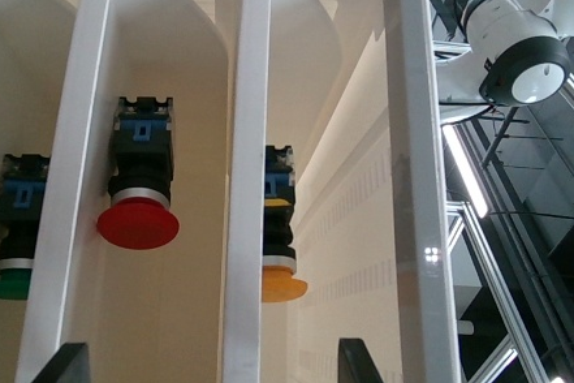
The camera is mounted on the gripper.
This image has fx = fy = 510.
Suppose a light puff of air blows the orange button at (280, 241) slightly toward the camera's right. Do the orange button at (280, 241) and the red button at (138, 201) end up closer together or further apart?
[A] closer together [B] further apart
B

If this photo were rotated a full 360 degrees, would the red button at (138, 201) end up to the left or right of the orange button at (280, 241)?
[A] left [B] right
A

